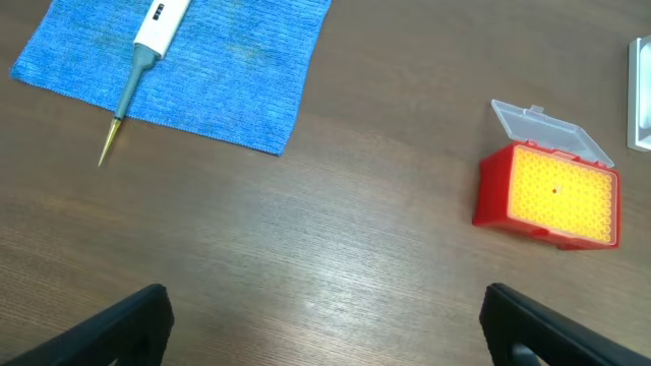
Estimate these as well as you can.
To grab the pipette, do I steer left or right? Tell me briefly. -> Looks like left.
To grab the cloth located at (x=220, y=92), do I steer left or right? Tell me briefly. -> Looks like left.
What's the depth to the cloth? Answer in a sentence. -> The camera is 14.3 in from the cloth.
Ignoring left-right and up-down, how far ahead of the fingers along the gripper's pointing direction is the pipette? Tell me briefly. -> 12.6 in forward.
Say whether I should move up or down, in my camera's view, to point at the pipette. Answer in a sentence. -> Go up to aim at the pipette.
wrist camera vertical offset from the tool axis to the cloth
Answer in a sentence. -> I'd say 0.1 in up.
